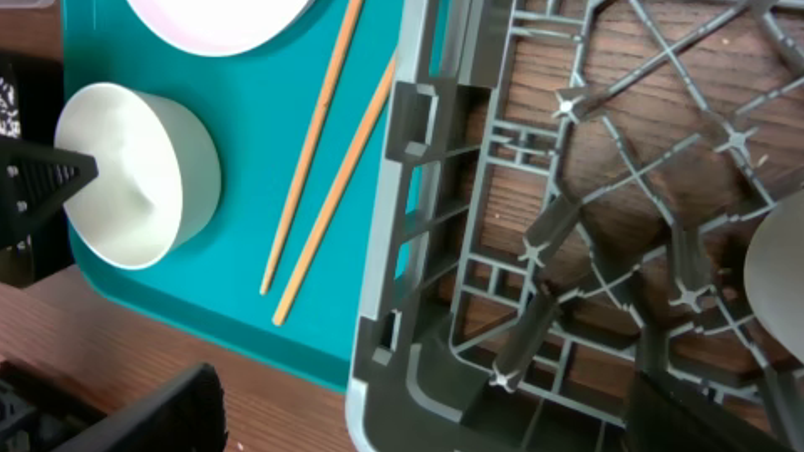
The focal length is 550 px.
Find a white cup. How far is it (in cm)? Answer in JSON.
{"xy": [144, 206], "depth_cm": 39.1}
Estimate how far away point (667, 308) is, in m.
0.259
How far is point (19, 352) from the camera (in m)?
0.520
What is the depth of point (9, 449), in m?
0.462
